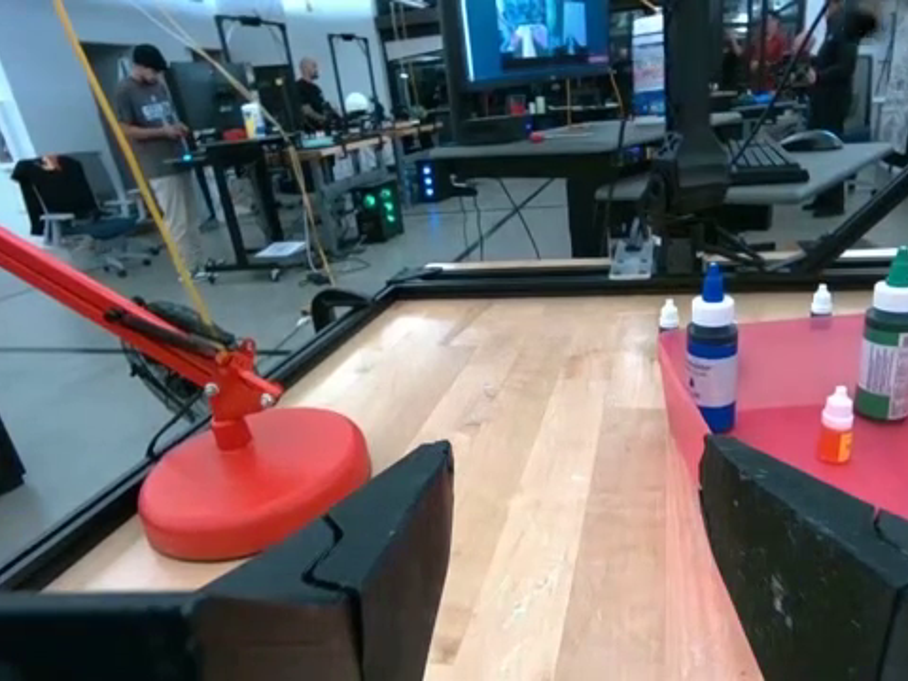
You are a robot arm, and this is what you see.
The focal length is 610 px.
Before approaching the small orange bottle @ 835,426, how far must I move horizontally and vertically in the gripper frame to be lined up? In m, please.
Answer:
0.187 meters right, 0.120 meters down.
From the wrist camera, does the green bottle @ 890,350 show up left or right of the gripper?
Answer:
Right.
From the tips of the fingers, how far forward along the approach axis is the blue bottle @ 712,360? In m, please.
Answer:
0.288 meters.
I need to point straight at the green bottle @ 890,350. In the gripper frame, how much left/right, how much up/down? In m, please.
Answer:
0.233 meters right, 0.082 meters down.
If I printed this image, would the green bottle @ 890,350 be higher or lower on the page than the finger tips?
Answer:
Higher.
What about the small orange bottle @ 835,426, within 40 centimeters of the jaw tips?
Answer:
Yes.
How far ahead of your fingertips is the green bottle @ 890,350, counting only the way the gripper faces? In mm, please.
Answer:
276 millimeters.
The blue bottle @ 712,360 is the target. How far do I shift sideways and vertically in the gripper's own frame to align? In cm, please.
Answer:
12.1 centimeters right, 9.4 centimeters down.
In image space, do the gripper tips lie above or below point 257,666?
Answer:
Above.
